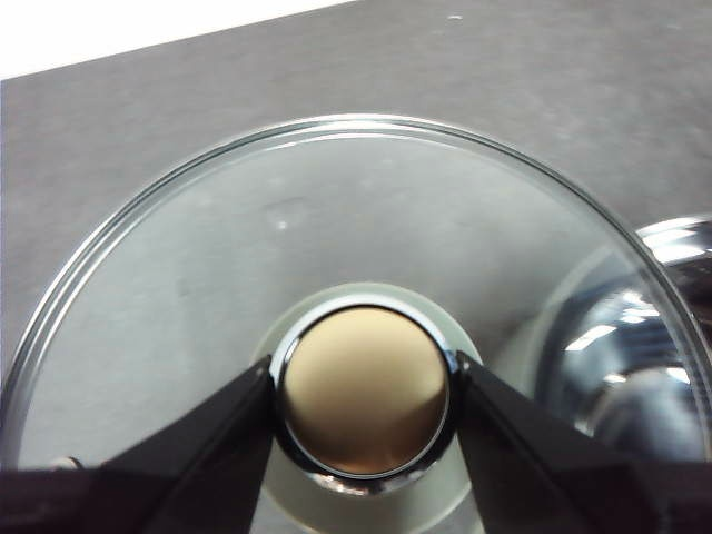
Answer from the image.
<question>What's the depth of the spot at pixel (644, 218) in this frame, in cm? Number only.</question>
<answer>41.7</answer>
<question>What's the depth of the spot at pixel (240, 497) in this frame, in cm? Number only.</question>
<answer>9.9</answer>
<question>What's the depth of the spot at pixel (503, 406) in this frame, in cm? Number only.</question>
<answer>9.8</answer>
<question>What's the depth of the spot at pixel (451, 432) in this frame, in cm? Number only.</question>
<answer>11.1</answer>
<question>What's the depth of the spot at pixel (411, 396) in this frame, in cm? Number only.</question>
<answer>11.0</answer>
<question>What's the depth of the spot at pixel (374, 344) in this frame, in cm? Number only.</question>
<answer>11.3</answer>
